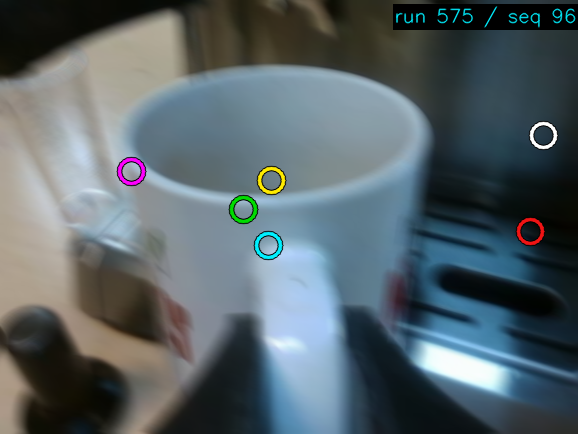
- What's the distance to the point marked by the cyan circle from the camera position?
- The camera is separated from the point marked by the cyan circle by 12.3cm.
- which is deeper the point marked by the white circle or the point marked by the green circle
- Of the point marked by the white circle and the point marked by the green circle, the one farther from the camera is the point marked by the white circle.
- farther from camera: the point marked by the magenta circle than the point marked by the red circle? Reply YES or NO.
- NO
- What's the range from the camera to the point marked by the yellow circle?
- From where the picture was taken, the point marked by the yellow circle is about 19.5cm away.
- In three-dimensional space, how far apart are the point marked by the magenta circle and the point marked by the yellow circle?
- The point marked by the yellow circle lies at a distance from the point marked by the magenta circle of about 7.1cm.
